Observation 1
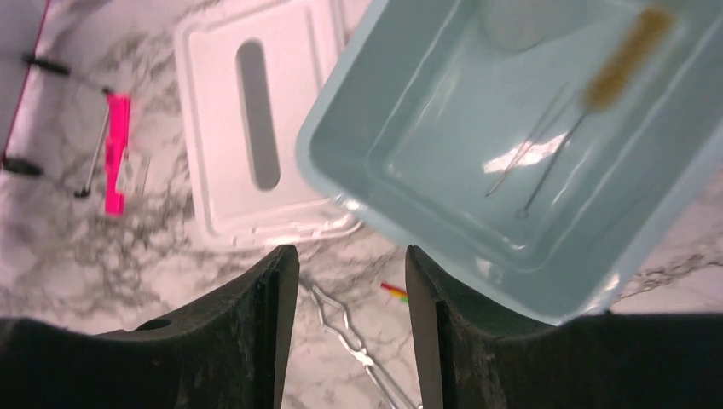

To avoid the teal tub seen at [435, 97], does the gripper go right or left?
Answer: Left
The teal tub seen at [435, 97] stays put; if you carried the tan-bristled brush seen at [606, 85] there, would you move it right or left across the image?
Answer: Left
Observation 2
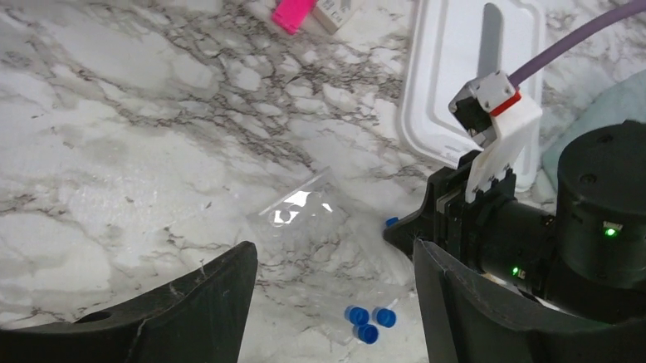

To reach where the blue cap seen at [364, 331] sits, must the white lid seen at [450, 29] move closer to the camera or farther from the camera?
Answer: Closer
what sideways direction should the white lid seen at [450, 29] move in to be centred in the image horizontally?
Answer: Left
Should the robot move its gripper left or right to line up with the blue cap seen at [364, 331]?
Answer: Right
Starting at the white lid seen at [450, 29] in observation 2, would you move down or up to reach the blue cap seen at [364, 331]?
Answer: Down
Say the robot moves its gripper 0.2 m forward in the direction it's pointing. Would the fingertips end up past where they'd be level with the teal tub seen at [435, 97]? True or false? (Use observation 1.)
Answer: False
